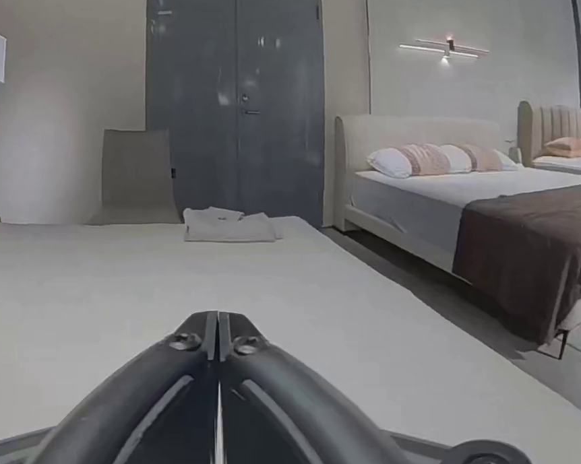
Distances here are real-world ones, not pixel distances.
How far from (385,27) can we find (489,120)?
5.004ft

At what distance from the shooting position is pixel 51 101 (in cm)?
234.2

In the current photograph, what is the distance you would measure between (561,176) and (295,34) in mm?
2483

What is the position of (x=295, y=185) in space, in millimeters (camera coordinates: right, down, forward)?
(44, -380, 3159)

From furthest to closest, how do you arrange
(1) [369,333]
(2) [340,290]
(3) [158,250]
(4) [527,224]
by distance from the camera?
(4) [527,224], (3) [158,250], (2) [340,290], (1) [369,333]

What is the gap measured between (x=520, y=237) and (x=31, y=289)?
169.0 centimetres

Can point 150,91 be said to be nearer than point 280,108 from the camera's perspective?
Yes

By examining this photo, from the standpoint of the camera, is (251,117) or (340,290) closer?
(340,290)

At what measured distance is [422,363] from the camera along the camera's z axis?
0.582 metres

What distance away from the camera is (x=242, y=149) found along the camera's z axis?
2.937 meters

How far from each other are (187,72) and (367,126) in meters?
1.504

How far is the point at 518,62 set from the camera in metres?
3.590

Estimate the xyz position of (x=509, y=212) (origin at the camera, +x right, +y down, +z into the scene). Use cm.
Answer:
(98.1, -4.3, 156.7)

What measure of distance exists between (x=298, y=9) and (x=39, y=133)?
231.2 centimetres

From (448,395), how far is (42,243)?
3.660 feet

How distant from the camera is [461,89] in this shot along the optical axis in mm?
3415

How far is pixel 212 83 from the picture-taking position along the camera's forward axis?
2720 millimetres

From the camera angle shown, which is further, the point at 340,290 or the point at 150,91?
the point at 150,91

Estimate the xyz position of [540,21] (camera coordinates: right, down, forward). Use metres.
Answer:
(3.196, -2.315, 3.607)

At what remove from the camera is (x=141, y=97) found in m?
2.574

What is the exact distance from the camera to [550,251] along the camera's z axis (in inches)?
51.06

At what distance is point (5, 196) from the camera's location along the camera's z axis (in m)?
2.375

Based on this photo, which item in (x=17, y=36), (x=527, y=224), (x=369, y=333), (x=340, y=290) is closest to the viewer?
(x=369, y=333)
